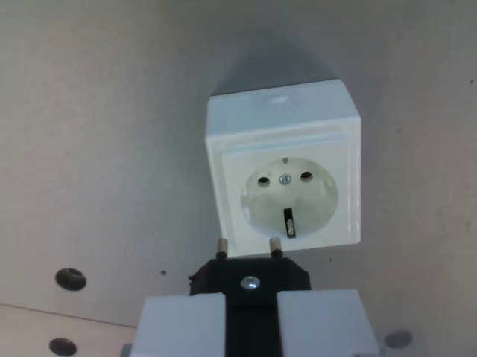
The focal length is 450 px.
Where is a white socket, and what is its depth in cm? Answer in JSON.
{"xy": [284, 144], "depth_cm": 17.6}
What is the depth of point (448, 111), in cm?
22.1
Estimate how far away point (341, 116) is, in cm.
17.7
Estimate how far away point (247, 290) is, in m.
0.11
